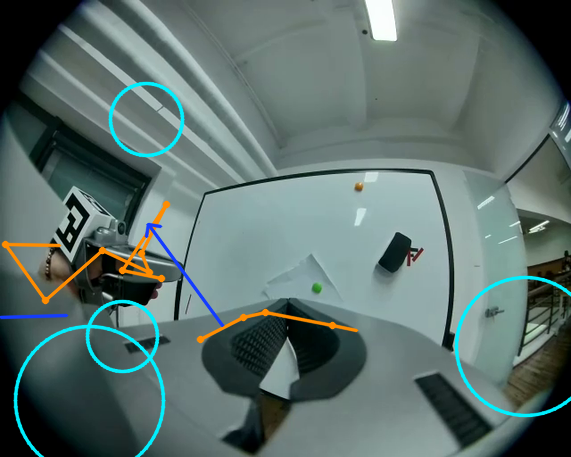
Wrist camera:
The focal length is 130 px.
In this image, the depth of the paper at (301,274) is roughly 432 millimetres.
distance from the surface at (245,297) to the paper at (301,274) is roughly 236 millimetres
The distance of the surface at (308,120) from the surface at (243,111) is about 997 millimetres.
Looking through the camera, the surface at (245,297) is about 472 millimetres away.
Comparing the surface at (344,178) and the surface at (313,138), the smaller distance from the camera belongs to the surface at (344,178).
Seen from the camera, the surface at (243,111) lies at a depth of 1201 millimetres.
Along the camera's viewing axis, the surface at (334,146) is 1629 millimetres out.
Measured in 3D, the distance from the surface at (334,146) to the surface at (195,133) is 1656 millimetres.
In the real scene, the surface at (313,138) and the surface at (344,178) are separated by 1784 millimetres, point to point.
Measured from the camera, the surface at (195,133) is 628 millimetres away.
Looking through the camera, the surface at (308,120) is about 1690 millimetres away.
